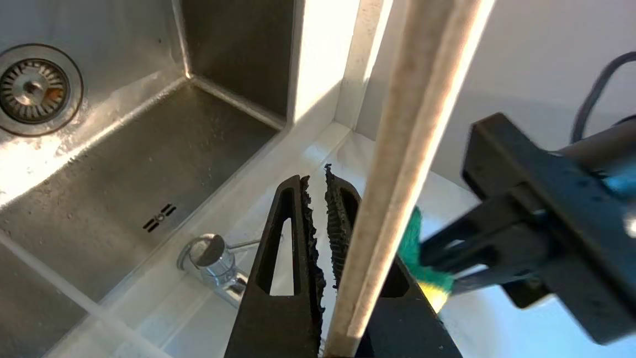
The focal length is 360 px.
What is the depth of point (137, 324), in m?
0.477
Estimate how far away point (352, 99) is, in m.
0.710
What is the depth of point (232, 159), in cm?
55.0
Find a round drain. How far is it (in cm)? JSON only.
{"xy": [31, 83], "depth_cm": 42.6}
